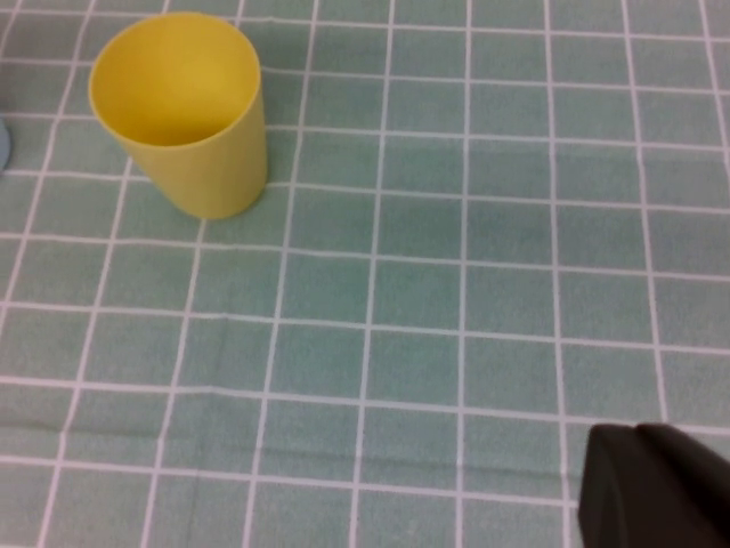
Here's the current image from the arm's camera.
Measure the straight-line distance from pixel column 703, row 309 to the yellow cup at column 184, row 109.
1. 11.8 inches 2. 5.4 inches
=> 1. 11.8 inches
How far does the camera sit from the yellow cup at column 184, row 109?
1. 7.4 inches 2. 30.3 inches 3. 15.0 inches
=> 3. 15.0 inches
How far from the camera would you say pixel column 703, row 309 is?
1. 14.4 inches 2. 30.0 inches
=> 1. 14.4 inches
